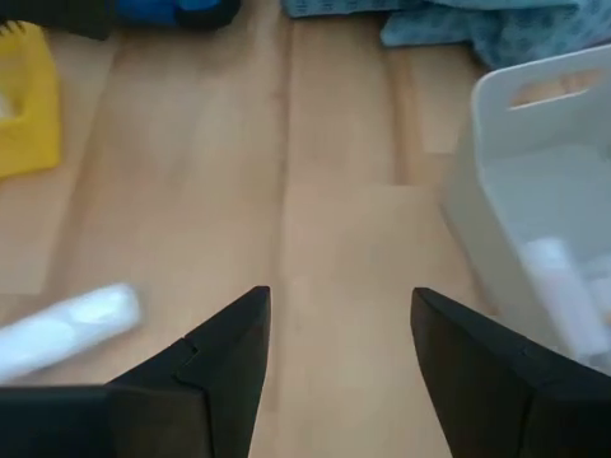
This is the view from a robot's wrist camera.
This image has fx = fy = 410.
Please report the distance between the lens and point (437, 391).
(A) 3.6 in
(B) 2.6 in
(A)
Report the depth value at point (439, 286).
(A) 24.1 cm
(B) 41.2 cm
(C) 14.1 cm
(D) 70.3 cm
(A)
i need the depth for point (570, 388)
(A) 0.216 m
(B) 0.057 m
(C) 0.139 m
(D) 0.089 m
(B)
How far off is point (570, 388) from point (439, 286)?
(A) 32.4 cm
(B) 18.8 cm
(B)
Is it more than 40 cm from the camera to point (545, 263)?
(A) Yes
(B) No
(B)
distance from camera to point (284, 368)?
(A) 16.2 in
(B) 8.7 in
(B)
